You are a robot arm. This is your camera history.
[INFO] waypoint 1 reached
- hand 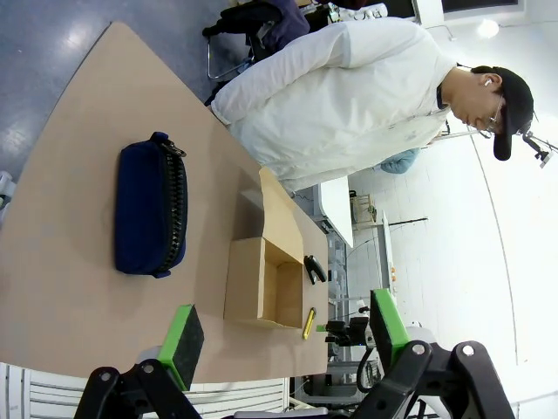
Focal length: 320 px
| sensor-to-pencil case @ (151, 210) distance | 0.4 m. |
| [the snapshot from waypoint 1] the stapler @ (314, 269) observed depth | 1.1 m. |
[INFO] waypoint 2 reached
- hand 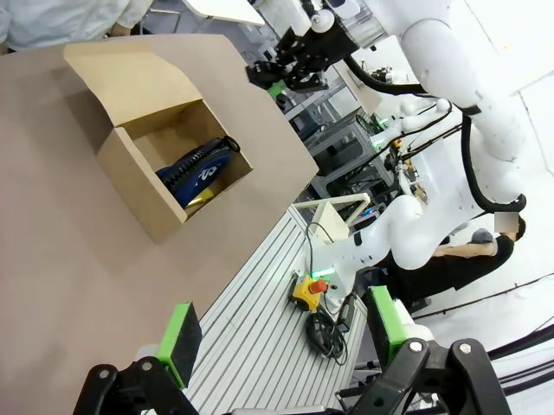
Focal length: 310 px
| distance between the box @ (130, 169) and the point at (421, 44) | 0.5 m. |
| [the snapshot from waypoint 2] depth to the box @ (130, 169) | 0.4 m. |
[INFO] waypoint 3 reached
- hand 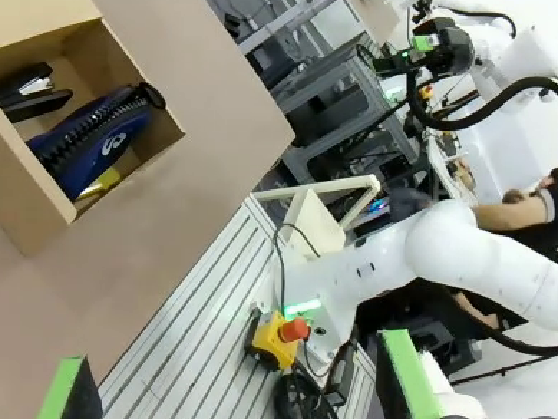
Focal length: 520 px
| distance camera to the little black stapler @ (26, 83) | 0.5 m. |
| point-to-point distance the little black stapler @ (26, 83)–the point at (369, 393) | 1.0 m. |
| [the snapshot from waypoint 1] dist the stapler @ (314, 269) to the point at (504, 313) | 3.8 m. |
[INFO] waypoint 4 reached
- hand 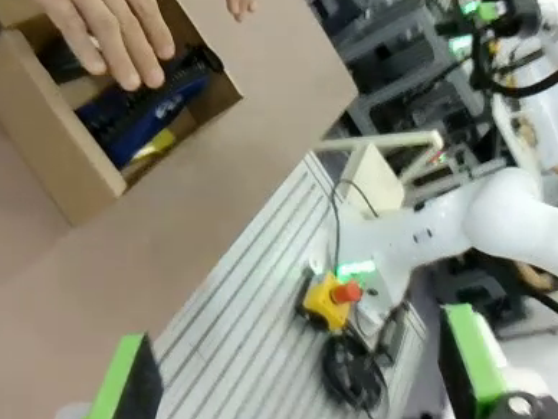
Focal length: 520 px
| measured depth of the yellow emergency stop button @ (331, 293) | 0.9 m. |
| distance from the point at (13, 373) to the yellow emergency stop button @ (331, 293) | 0.6 m. |
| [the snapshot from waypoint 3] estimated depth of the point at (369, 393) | 1.2 m. |
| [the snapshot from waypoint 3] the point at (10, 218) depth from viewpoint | 0.4 m. |
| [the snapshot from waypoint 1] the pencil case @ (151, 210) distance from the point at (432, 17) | 5.1 m. |
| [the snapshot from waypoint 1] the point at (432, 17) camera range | 3.7 m. |
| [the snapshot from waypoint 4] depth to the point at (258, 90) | 0.8 m. |
